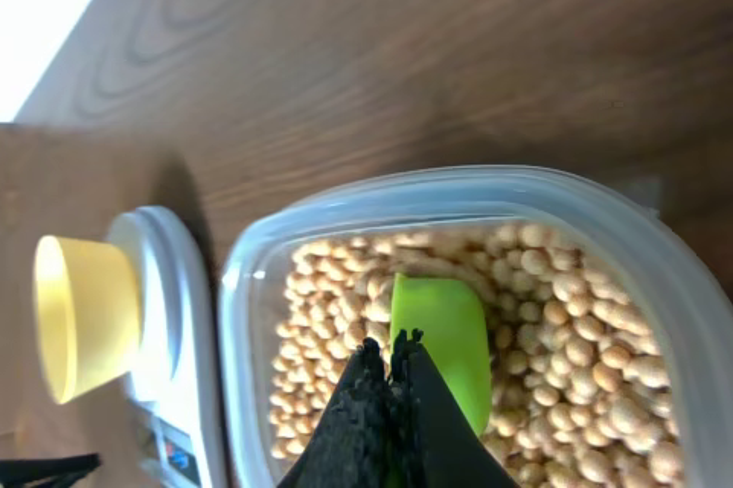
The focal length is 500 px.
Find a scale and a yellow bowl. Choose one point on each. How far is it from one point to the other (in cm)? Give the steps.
Scale: at (171, 378), depth ≈ 34.5 cm
Yellow bowl: at (86, 282), depth ≈ 32.3 cm
Difference in the image plane ≈ 8.5 cm
Depth difference = 34.5 − 32.3 = 2.2 cm
Distance = √(difference in the image plane² + depth difference²) = √(8.5² + 2.2²) = 8.8 cm
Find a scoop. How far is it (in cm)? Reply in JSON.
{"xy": [438, 310], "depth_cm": 12.1}
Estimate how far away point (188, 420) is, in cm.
34.2
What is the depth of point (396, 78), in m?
0.219
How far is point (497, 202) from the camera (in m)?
0.106
